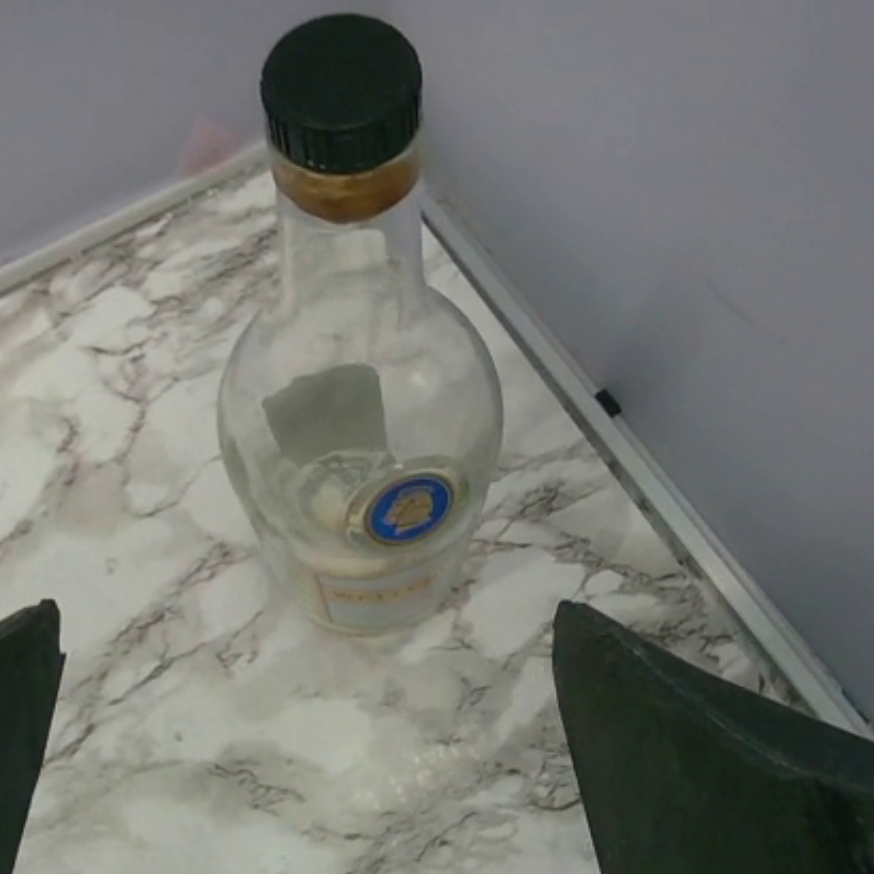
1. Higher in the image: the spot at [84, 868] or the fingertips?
In the image, the fingertips appear higher than the spot at [84, 868].
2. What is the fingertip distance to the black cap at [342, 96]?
Estimated at 3.6 inches.
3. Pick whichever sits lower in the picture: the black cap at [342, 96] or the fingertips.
The fingertips are lower in the picture.
